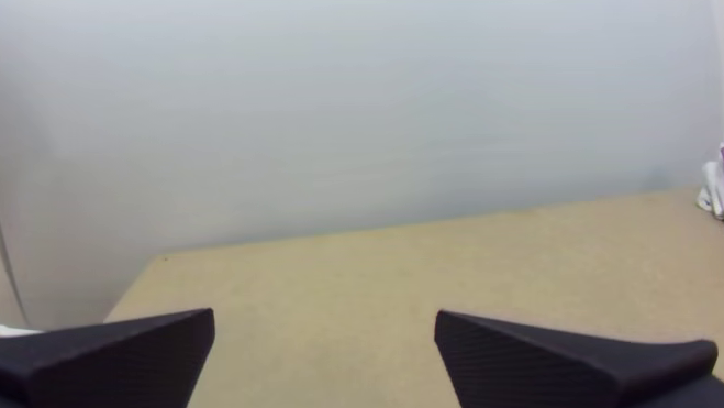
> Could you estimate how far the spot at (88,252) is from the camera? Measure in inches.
The depth is 21.0 inches.
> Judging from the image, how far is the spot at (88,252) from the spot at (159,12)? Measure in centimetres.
About 42.2 centimetres, straight-line.
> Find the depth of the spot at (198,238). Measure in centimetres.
I'd estimate 56.4 centimetres.
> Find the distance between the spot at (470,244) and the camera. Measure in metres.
That's 0.433 metres.
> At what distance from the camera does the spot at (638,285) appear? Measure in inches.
The depth is 12.2 inches.
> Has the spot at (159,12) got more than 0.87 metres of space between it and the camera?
No.
